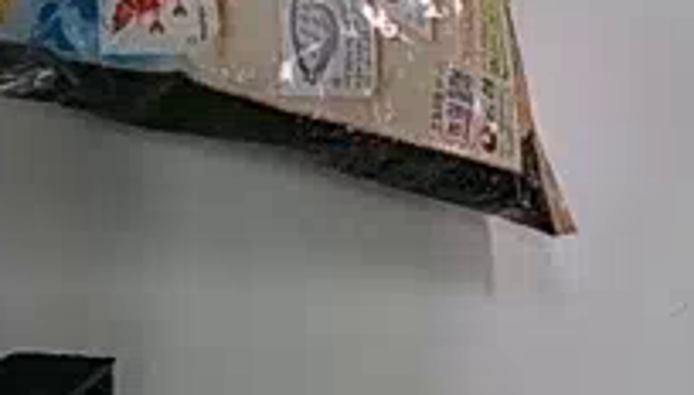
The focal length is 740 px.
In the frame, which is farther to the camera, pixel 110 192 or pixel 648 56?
pixel 648 56

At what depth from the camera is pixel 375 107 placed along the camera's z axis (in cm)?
22.0

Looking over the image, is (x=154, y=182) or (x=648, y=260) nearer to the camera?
(x=154, y=182)

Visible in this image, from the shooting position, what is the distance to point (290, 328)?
0.228 meters

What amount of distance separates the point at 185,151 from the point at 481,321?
11.5 centimetres

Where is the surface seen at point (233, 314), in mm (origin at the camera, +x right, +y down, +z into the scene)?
(-33, 34, 223)

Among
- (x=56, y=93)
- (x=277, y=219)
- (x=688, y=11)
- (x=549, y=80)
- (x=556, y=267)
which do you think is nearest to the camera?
(x=56, y=93)

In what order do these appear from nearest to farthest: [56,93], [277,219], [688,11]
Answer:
1. [56,93]
2. [277,219]
3. [688,11]

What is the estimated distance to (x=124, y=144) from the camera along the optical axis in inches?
9.05

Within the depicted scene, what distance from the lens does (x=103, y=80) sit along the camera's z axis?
0.200 metres

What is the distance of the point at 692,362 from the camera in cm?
28.9

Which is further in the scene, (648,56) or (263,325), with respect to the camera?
(648,56)

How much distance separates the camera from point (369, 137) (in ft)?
0.735

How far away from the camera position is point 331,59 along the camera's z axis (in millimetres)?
214

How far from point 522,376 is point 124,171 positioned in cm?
14.7

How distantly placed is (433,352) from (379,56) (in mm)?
98

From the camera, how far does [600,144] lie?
0.324 metres

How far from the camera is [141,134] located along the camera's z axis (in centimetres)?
23.4

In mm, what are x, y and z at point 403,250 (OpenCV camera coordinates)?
(20, 18, 256)

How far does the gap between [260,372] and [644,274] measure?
0.168 meters

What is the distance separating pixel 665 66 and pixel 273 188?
239mm

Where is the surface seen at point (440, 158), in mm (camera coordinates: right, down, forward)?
(30, -13, 233)

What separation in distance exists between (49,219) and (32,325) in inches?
1.18
